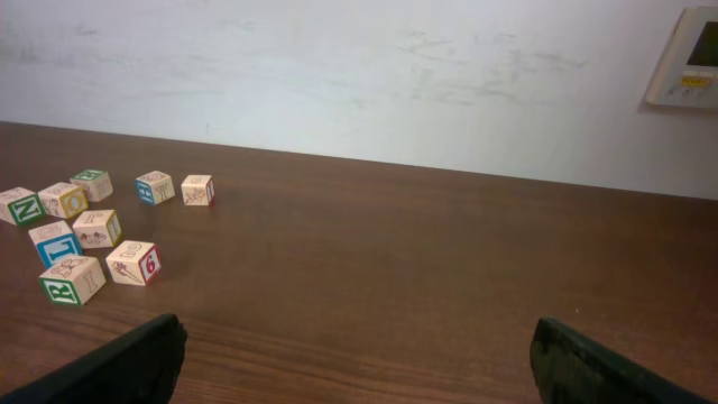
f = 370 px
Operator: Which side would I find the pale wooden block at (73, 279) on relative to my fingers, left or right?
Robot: left
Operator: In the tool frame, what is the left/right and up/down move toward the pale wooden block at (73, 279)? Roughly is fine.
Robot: left by 24cm and down by 11cm
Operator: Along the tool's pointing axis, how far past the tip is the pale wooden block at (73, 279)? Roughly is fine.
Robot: approx. 17cm
